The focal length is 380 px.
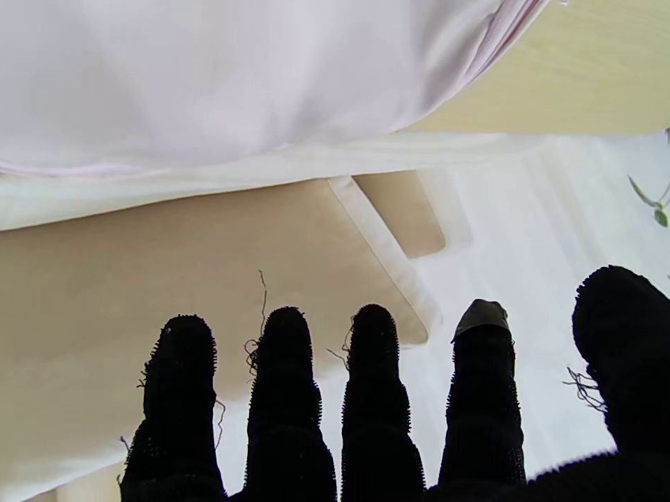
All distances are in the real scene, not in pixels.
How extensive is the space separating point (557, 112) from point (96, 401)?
63.6 centimetres

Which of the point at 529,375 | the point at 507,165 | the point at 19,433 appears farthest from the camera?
the point at 507,165

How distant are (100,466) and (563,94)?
0.627 metres

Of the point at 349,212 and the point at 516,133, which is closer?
the point at 349,212

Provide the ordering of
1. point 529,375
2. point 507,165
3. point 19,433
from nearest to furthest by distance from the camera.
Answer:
point 19,433, point 529,375, point 507,165

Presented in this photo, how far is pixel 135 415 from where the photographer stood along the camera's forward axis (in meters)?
0.318

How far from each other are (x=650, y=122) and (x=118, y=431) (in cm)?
90.6

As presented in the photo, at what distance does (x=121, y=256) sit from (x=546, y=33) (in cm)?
44.8

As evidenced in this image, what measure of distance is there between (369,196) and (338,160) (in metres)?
0.058

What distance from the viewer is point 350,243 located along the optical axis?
42.7cm

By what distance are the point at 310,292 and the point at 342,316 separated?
0.136ft

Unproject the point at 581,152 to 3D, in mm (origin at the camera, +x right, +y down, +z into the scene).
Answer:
(437, -175, 639)

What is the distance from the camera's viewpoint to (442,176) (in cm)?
50.7

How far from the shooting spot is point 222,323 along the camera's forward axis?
36.4cm

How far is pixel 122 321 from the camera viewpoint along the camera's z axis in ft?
1.123

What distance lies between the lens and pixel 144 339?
13.42 inches

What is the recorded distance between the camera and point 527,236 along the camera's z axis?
52.0 cm

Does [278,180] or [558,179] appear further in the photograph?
[558,179]

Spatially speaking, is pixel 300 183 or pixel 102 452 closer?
pixel 102 452

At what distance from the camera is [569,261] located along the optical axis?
53.2 cm

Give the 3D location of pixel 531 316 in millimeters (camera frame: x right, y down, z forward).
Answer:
(255, 85, 474)

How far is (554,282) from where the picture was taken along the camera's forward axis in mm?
507

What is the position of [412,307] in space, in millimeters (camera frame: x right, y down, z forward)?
(88, 64, 423)
